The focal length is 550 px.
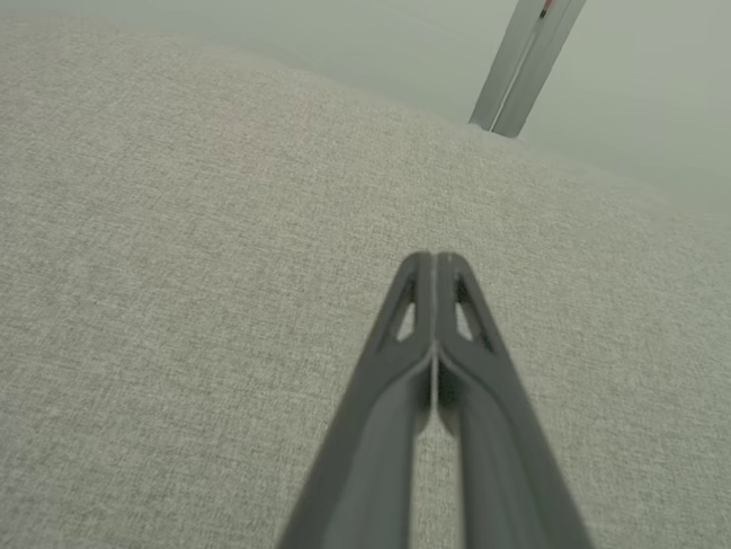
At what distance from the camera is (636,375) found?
253 millimetres

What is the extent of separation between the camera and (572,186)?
1.275 feet

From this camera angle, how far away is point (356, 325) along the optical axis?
235 millimetres

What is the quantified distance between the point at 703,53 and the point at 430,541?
27.71 inches

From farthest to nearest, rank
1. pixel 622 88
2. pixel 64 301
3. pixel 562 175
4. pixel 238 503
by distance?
pixel 622 88 > pixel 562 175 > pixel 64 301 > pixel 238 503

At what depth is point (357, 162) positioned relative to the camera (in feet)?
1.081

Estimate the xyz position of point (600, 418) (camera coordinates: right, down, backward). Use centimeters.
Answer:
(10.1, 6.1, -23.0)

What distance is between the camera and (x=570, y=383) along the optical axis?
24.0cm

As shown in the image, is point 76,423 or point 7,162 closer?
point 76,423

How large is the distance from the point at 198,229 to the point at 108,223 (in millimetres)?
36

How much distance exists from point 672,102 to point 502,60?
234 mm

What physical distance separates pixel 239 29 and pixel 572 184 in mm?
507

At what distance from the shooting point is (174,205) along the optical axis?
26.1 cm

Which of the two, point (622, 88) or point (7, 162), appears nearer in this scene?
point (7, 162)

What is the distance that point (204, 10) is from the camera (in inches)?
27.28

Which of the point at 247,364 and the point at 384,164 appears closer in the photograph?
the point at 247,364

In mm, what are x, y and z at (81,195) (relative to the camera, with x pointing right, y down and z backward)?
(-126, -36, -252)

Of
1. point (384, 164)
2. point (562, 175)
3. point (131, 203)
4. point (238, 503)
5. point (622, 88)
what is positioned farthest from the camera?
point (622, 88)

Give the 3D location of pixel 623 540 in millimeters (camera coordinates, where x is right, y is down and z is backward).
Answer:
(93, 96, -195)

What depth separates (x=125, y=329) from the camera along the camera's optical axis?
0.683 ft

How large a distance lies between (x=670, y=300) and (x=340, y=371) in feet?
0.678

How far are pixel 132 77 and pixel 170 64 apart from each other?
35mm

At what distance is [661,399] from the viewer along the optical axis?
24.5 cm
